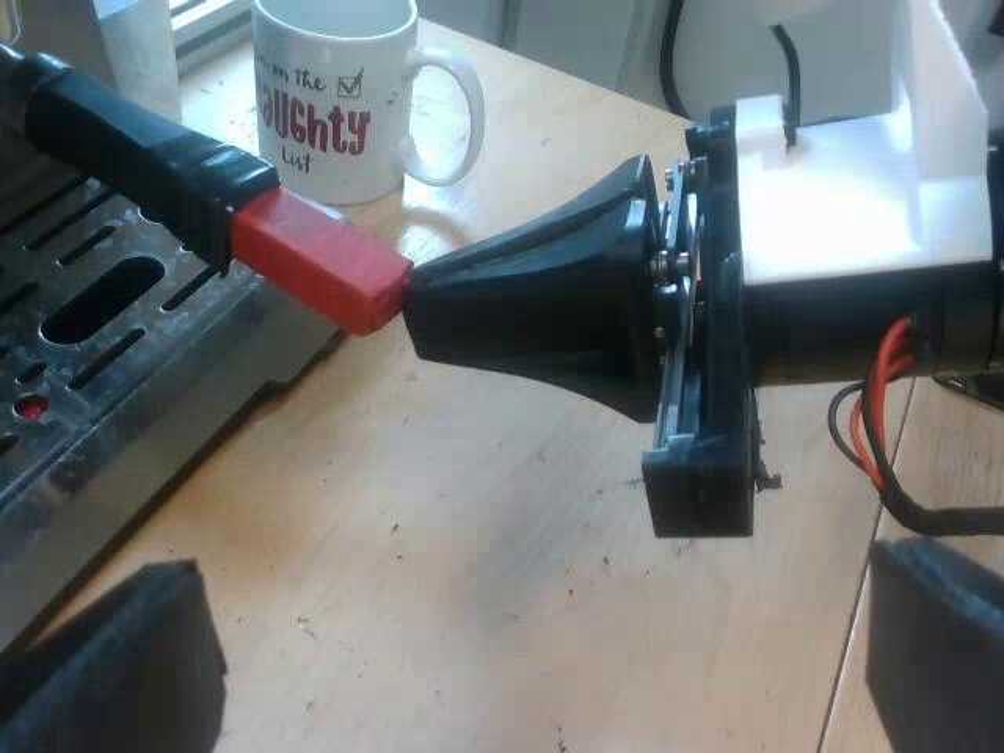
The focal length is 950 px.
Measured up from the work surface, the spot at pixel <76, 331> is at 0.052 m.
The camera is 0.309 m above the work surface.
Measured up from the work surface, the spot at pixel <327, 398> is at 0.000 m.
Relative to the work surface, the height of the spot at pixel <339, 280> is 0.150 m.
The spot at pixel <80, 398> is 0.055 m above the work surface.
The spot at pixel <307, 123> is 0.046 m above the work surface.
